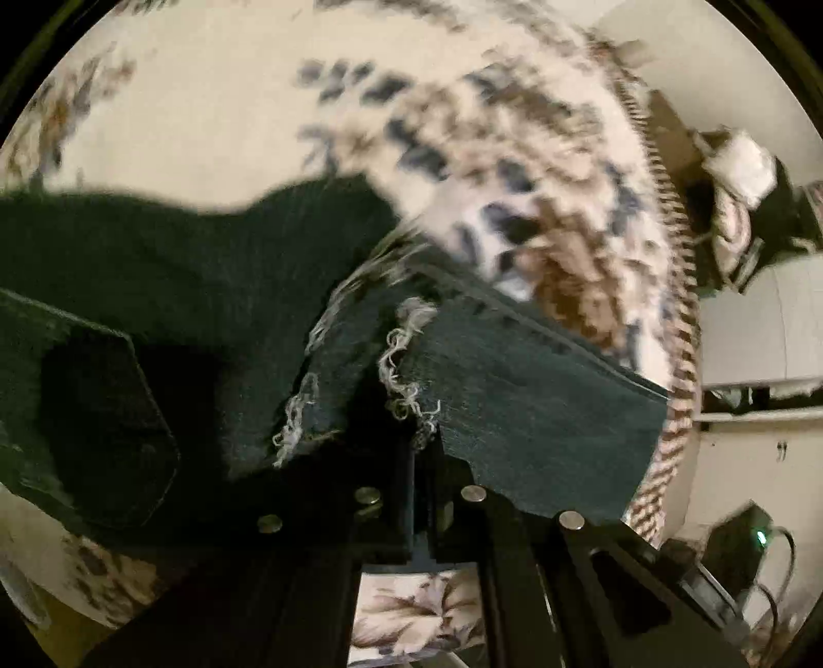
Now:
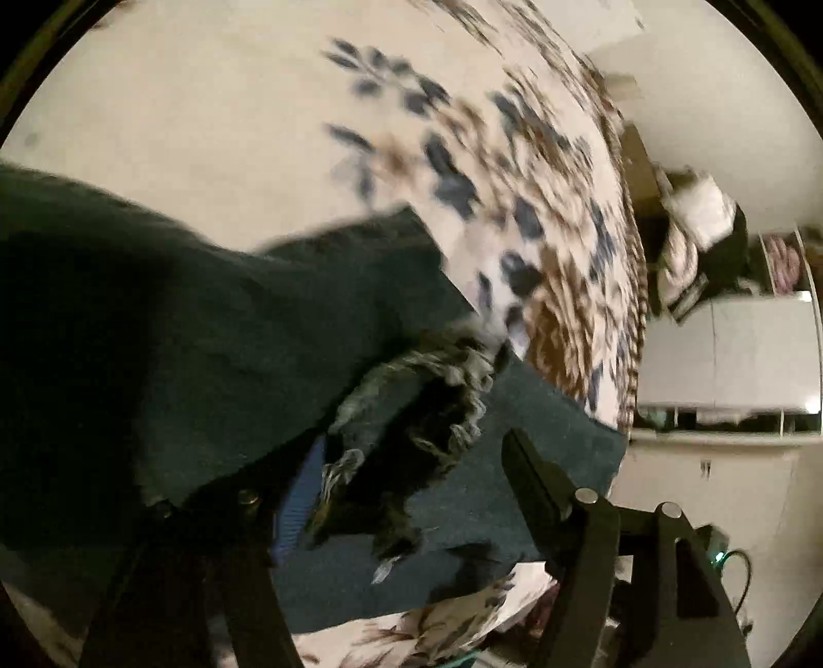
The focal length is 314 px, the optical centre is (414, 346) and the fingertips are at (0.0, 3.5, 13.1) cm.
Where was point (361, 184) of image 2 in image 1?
[326, 165]
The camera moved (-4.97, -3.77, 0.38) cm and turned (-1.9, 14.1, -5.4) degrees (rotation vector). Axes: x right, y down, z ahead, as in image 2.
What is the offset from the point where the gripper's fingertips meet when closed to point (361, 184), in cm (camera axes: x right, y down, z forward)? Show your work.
Match in image 1: (326, 165)
Lens distortion: too large to triangulate
Depth by eye ≈ 12.7 cm
Right of the camera ≈ -2.4 cm
Down from the camera ≈ -7.3 cm
From the fingertips = (right, down, depth) − fingertips = (-2.4, -7.3, 12.7) − (0.0, 3.5, 13.1) = (-2.4, -10.8, -0.4) cm
Is that point where the fingertips would close? no
